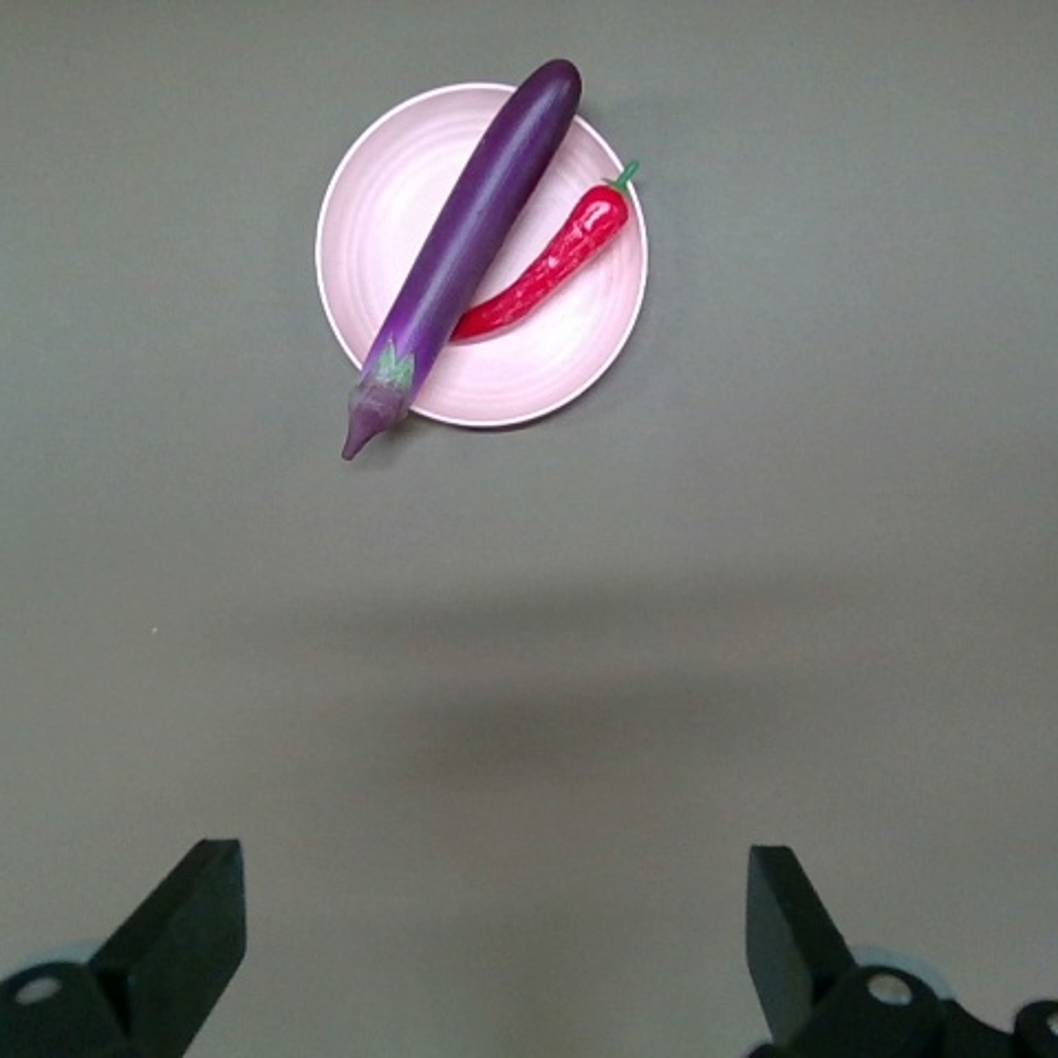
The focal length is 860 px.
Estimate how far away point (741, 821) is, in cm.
58.2
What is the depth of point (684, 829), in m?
0.58
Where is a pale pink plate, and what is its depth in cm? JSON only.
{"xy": [393, 181], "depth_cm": 51.4}
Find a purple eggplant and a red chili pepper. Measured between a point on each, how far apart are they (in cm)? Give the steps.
Purple eggplant: at (510, 159), depth ≈ 47.0 cm
Red chili pepper: at (602, 210), depth ≈ 49.0 cm
Difference in the image plane ≈ 5.6 cm
Depth difference = 49.0 − 47.0 = 2.0 cm
Straight-line distance = √(difference in the image plane² + depth difference²) = √(5.6² + 2.0²) = 5.9 cm
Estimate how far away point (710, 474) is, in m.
0.55
